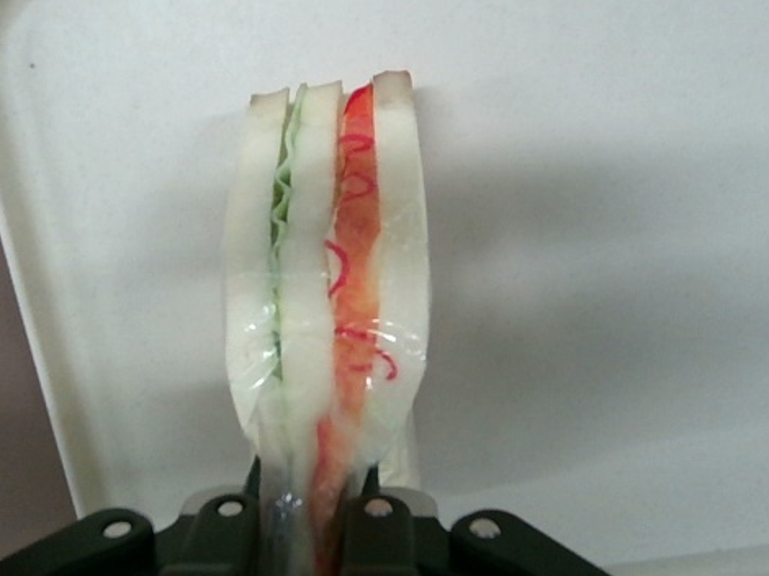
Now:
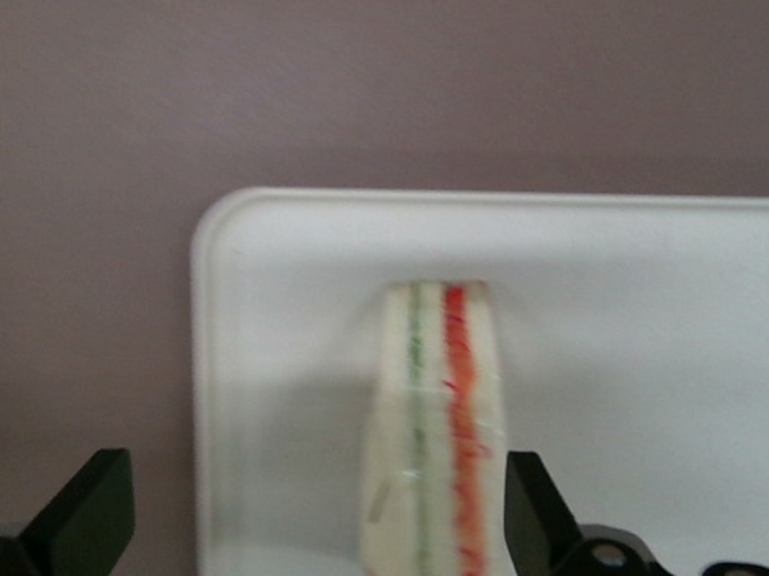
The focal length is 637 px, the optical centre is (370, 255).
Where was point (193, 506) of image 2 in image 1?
[57, 447]
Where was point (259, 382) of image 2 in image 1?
[107, 258]
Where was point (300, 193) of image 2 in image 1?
out of view
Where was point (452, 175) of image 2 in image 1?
out of view
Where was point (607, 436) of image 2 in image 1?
[632, 271]
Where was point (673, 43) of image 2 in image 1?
out of view
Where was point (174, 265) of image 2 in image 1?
out of view
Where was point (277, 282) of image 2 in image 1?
[101, 102]
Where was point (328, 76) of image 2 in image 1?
out of view
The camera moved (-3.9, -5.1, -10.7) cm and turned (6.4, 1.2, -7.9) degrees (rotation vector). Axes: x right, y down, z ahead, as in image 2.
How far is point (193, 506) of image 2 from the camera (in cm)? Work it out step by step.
Same point in image 1: (57, 447)
Lens distortion: small
Without the rotation = (57, 447) rotated by (-6.4, -1.2, 7.9) degrees = (-2, 481)
Parallax in x = -2 - 193 = -195 px
Pixels from centre = -2 - 370 = -372 px
Depth = (focal length * move right - pixels from centre * move ahead) / parallax = (637 * (-3.9) - (-372) * (-10.7)) / (-195) = (-2484.3 - 3980.4) / (-195) = -6464.7 / (-195) = 33.2 cm
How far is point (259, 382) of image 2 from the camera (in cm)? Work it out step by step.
Same point in image 1: (107, 258)
Lens distortion: small
Without the rotation = (107, 258) rotated by (-6.4, -1.2, 7.9) degrees = (87, 292)
Parallax in x = 87 - 259 = -172 px
Pixels from centre = 87 - 370 = -283 px
Depth = (focal length * move right - pixels from centre * move ahead) / parallax = (637 * (-3.9) - (-283) * (-10.7)) / (-172) = (-2484.3 - 3028.1) / (-172) = -5512.4 / (-172) = 32.0 cm
